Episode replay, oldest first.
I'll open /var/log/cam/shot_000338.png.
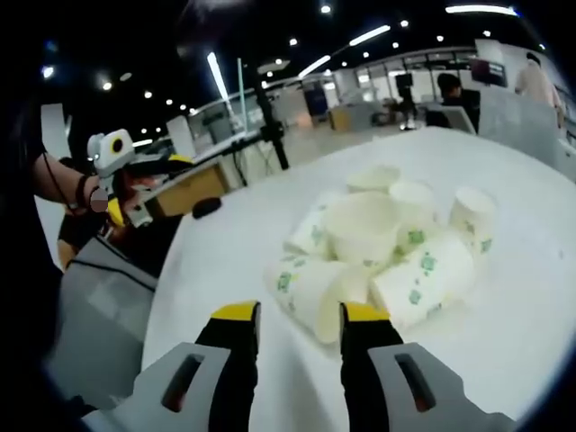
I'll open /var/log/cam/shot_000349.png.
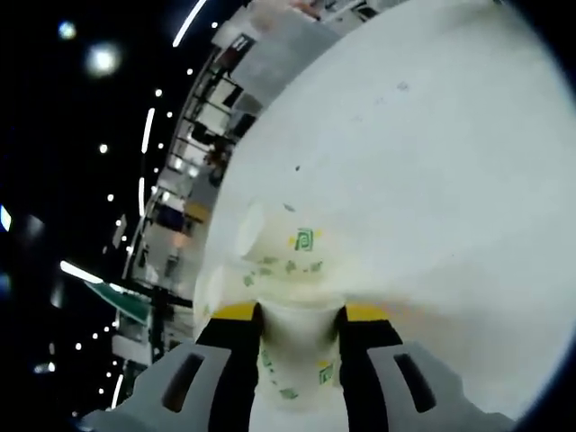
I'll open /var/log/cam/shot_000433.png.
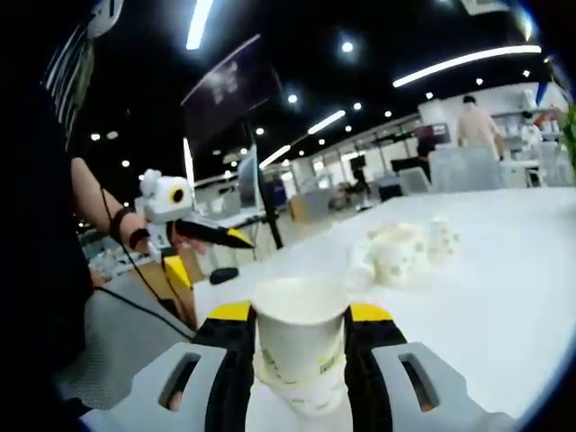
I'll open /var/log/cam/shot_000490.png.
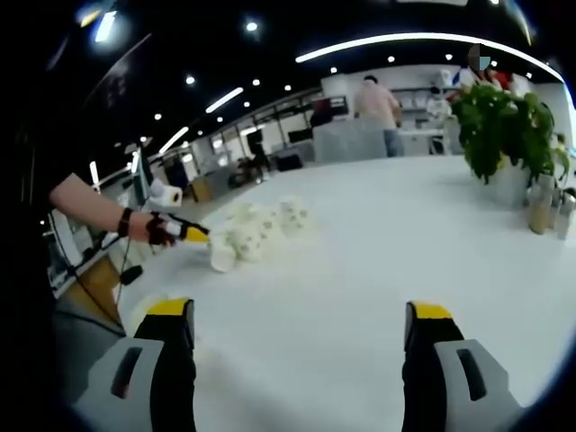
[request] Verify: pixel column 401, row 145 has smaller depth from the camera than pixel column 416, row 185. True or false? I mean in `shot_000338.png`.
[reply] false
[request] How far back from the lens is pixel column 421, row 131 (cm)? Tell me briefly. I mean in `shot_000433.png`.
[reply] It's roughly 222.7 centimetres from the lens.
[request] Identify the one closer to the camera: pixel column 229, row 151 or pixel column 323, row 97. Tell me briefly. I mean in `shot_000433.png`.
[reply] Pixel column 323, row 97 sits closer.
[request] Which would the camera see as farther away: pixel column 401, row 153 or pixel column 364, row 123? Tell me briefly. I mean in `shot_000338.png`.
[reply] Looks like pixel column 364, row 123.
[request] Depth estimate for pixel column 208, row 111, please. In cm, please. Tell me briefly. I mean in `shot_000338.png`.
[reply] Roughly 487.0 centimetres.
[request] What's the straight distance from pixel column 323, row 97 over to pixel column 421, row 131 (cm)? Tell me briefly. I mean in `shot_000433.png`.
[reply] Just about 221.8 centimetres.
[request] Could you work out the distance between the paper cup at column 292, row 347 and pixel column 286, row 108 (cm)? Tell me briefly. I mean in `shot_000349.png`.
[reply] Just about 60.4 centimetres.
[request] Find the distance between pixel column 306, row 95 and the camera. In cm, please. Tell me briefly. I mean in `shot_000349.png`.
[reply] Roughly 43.8 centimetres.
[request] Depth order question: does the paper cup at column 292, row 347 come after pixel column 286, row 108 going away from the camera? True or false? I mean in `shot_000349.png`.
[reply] false
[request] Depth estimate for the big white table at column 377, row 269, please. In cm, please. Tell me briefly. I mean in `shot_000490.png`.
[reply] Its depth is about 26.8 centimetres.
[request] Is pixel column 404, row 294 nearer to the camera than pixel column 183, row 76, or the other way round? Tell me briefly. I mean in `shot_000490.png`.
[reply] Pixel column 404, row 294 is in front.
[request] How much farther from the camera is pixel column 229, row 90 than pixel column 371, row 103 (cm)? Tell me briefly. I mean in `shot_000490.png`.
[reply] It's 174.8 centimetres deeper.
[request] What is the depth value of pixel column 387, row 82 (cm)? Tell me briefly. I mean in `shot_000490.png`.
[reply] About 348.0 centimetres.
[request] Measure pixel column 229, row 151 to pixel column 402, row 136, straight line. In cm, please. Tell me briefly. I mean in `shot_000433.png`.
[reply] Approximately 515.2 centimetres.
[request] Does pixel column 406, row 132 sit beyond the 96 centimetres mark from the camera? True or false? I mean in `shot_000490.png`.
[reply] true
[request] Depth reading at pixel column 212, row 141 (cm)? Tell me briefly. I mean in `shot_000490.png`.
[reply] 506.8 centimetres.
